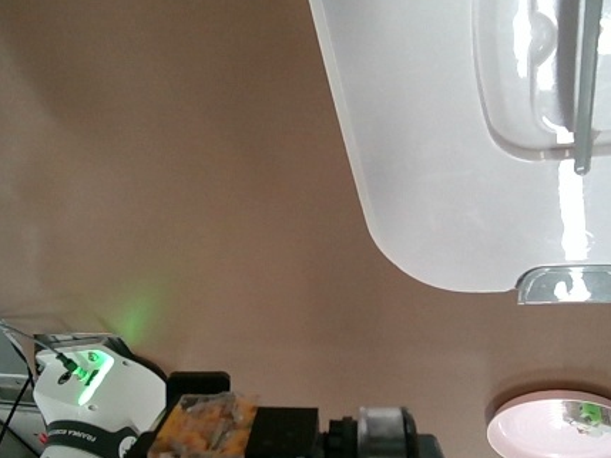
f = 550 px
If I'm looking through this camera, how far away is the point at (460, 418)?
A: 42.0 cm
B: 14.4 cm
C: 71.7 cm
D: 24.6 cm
C: 71.7 cm
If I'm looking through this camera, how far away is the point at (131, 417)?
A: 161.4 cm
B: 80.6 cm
B: 80.6 cm
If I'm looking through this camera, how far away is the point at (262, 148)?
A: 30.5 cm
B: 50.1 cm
B: 50.1 cm
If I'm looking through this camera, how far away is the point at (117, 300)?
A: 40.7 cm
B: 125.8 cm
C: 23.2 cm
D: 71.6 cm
D: 71.6 cm
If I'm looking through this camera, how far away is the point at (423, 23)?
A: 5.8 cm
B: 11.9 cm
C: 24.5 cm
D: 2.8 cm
C: 24.5 cm
